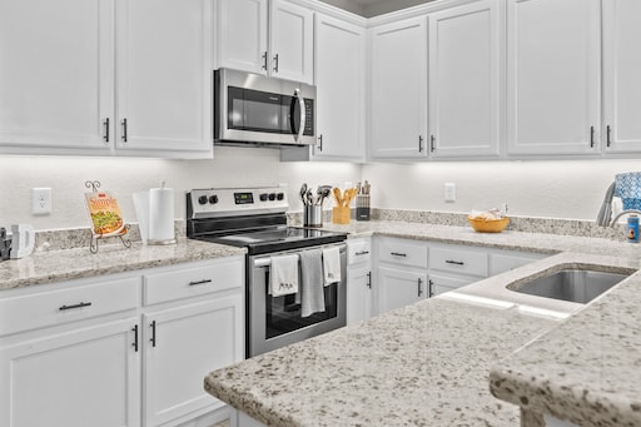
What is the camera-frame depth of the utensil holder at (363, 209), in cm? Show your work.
Edge pixels: (362, 194), (362, 221)
Physical size across the line of sight ≈ 21.6 cm
Size in the image = 221 - 194 = 27 px
Focal length ≈ 490 px
Distance = focal length × physical size / size in the image = 490 × 21.6 / 27 = 392.0 cm
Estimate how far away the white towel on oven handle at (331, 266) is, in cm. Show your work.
Edge pixels: (331, 247), (333, 283)
Physical size across the line of sight ≈ 21.7 cm
Size in the image = √((333 - 331)² + (283 - 247)²) = 36 px
Distance = focal length × physical size / size in the image = 490 × 21.7 / 36 = 295.4 cm
